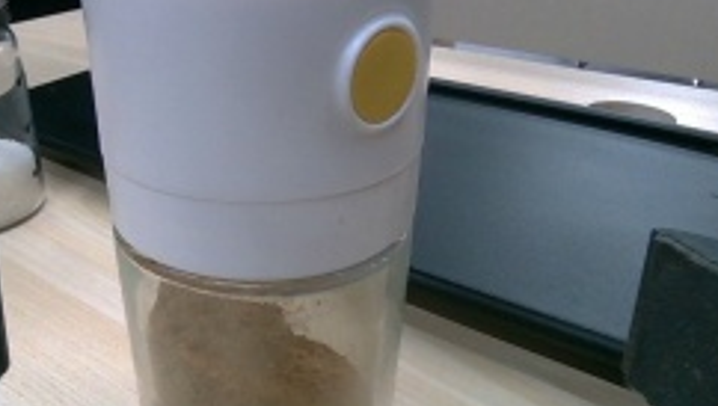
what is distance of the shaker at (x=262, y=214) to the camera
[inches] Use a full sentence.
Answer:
Along the camera's viewing axis, the shaker at (x=262, y=214) is 4.4 in out.
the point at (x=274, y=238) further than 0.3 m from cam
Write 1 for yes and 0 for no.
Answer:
0
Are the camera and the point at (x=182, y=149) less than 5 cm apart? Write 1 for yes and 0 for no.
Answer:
0
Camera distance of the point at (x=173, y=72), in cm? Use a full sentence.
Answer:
The distance from the camera to the point at (x=173, y=72) is 10.1 cm.
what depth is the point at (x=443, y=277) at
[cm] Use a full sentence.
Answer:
The z-distance from the camera to the point at (x=443, y=277) is 25.5 cm.
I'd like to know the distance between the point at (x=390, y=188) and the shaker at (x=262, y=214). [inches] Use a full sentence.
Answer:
The Euclidean distance from the point at (x=390, y=188) to the shaker at (x=262, y=214) measures 1.0 in.
